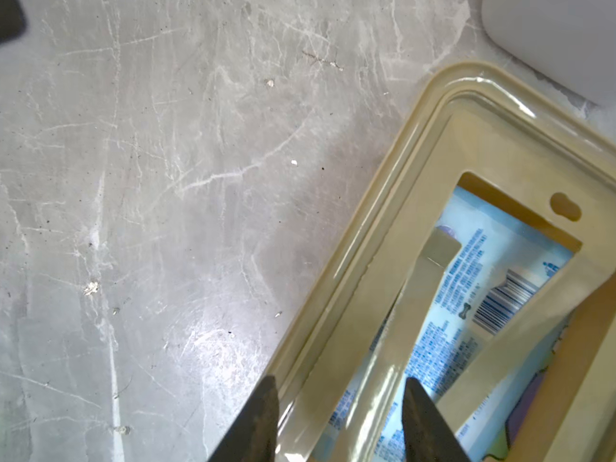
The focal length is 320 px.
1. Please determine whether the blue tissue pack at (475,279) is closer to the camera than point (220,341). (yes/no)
yes
